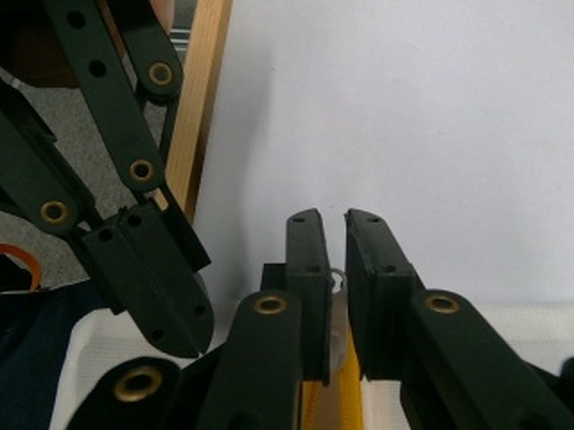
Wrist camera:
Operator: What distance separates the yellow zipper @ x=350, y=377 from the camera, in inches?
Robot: 4.0 in
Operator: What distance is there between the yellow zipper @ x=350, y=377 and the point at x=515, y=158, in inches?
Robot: 4.1 in
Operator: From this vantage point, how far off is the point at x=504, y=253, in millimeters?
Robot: 128 mm
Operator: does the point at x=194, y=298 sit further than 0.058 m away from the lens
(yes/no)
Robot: yes
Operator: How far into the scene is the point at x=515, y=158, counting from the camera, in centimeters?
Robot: 14.3 cm
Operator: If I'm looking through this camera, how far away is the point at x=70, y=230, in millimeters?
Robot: 89 mm
